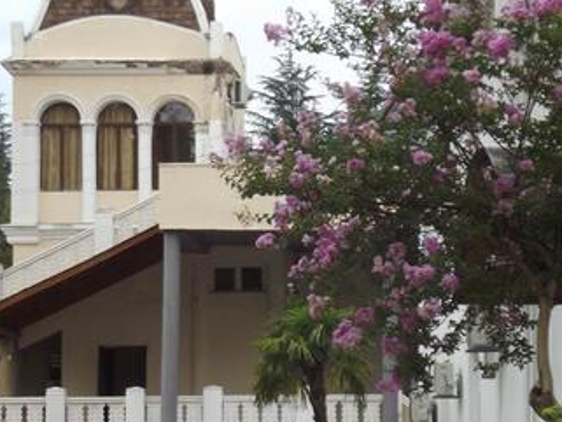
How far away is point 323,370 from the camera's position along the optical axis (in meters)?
36.9

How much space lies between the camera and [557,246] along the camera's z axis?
589 inches

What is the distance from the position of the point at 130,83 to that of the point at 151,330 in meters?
7.89

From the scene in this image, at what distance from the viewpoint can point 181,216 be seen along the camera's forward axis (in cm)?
4595

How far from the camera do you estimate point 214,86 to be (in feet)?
199

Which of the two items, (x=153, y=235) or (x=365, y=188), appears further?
(x=153, y=235)

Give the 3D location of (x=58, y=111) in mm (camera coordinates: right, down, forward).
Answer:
(-6067, -2721, 61122)

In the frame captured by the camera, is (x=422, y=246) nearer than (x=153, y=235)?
Yes

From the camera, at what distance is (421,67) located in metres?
14.5

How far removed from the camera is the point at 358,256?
15.1 meters

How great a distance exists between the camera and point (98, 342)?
2218 inches

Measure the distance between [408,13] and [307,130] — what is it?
1.05 m

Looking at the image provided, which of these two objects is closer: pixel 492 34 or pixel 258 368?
pixel 492 34

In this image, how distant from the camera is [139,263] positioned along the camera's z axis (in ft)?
170

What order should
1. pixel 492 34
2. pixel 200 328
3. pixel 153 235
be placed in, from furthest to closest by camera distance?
pixel 200 328 > pixel 153 235 > pixel 492 34

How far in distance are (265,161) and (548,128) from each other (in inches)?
82.7

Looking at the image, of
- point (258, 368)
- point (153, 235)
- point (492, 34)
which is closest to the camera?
point (492, 34)

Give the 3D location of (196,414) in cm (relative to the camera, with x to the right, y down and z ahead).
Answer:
(-181, 438, 4787)

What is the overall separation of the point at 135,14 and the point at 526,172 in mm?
47924

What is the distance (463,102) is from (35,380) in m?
43.4

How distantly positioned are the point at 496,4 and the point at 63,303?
29495mm

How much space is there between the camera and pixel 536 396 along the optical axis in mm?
14997

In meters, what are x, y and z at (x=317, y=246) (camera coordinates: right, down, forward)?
(0.25, 0.24, 15.03)
